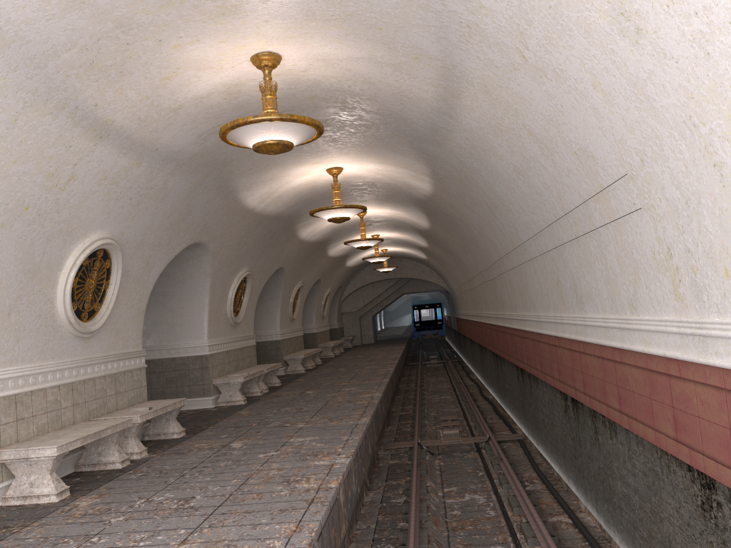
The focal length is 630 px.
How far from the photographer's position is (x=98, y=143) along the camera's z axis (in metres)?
6.25

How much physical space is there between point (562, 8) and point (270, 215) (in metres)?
9.35

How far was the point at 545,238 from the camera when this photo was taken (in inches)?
276

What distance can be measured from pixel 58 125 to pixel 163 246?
3.60 m

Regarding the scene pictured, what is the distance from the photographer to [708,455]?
3730 millimetres

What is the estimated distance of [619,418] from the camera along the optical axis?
5.42 metres

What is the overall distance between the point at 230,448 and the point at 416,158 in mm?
4823

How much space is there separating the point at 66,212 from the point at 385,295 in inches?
1006

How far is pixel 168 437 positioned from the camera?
8.59 m

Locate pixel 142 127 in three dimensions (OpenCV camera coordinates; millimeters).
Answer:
(-2319, -1525, 6580)

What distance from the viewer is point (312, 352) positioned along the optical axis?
18975 mm

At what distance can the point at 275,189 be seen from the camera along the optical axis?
11.1 m

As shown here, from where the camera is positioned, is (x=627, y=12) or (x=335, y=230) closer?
(x=627, y=12)

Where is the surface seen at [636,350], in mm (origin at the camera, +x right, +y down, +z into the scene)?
(2024, 573, 4729)

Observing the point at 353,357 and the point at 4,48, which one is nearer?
the point at 4,48

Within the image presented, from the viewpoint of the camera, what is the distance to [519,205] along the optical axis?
7.41m

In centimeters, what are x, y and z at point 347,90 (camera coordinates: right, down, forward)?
(-20, -205, 707)

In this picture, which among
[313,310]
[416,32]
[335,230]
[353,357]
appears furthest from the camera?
[313,310]

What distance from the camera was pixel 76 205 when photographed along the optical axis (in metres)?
6.61

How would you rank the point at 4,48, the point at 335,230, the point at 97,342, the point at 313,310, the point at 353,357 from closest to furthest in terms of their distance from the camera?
the point at 4,48 < the point at 97,342 < the point at 335,230 < the point at 353,357 < the point at 313,310

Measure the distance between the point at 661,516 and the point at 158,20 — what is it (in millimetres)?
5584

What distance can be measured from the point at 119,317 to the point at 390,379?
7.21 m

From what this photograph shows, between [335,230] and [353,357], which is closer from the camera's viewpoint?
[335,230]
